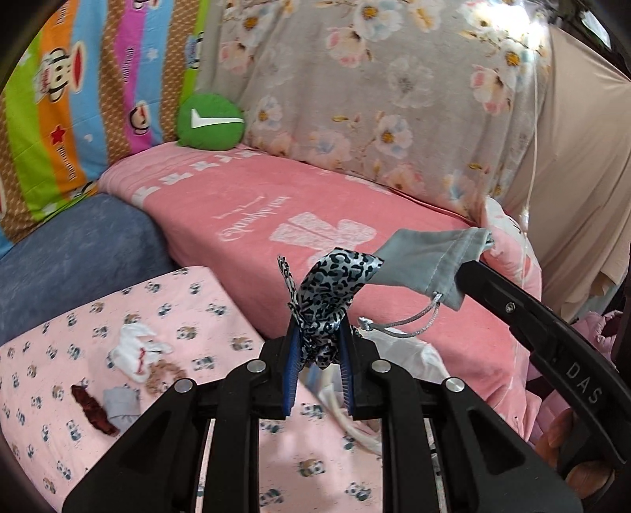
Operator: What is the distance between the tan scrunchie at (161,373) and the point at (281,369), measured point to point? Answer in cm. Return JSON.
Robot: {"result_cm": 31.7}
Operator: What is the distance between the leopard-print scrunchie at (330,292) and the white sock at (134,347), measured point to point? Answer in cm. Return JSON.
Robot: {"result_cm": 36.8}
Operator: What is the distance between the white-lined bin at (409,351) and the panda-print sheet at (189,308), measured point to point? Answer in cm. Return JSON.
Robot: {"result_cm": 43.3}
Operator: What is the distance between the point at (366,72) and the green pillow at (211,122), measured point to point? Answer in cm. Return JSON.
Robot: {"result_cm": 72.0}
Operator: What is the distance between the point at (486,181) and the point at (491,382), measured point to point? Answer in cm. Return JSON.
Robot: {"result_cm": 73.7}
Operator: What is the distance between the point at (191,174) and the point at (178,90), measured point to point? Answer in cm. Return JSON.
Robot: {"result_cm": 51.5}
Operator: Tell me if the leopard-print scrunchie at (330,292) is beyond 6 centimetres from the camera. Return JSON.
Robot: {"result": true}
